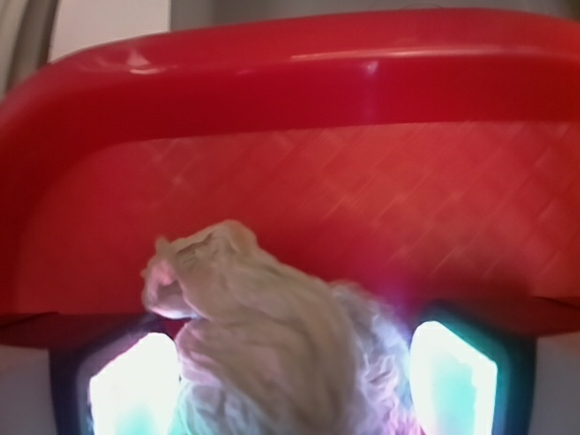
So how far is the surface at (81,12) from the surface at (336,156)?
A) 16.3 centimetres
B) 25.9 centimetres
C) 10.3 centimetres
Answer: C)
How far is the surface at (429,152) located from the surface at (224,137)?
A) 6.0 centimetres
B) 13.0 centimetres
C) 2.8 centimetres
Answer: A)
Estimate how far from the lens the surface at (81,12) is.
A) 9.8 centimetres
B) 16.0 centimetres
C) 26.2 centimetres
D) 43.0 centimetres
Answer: A)
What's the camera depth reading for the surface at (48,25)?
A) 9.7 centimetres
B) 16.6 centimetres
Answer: A)
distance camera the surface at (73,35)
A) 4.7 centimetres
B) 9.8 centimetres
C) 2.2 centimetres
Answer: B)
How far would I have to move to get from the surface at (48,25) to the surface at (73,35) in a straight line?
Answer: 1.2 centimetres
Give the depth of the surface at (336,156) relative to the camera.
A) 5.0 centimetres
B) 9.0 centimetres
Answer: B)
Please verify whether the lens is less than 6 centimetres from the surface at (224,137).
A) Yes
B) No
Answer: B)
